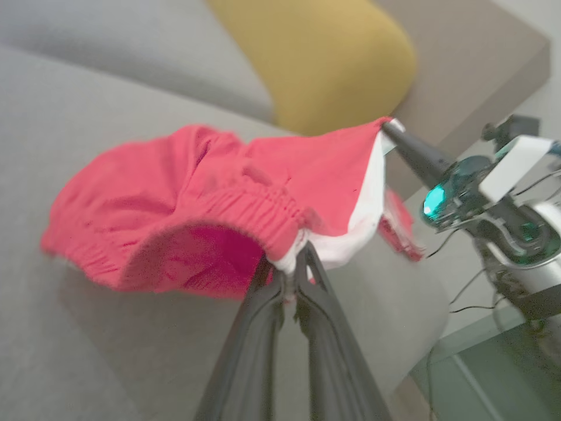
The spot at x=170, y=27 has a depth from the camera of 0.669 metres.
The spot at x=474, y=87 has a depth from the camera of 0.760 metres.
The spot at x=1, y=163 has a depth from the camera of 0.208 metres.
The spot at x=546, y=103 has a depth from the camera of 0.815 metres.
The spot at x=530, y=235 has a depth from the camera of 0.234 metres.
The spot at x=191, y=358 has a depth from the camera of 0.203 metres.
